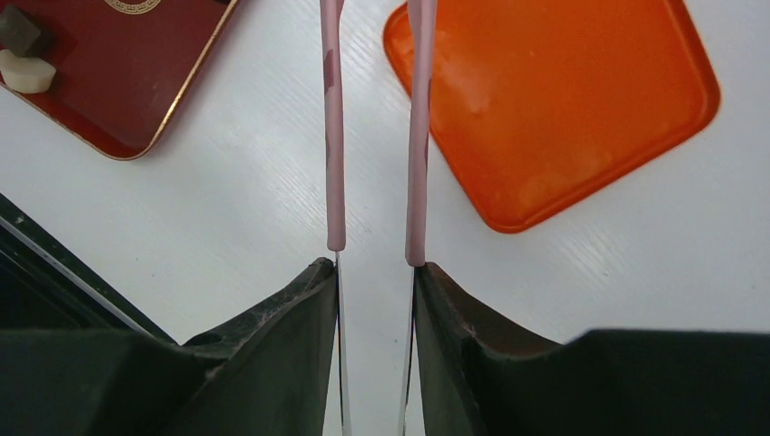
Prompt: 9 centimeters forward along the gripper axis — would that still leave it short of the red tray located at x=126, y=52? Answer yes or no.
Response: Yes

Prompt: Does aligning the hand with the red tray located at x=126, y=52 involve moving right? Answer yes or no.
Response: No

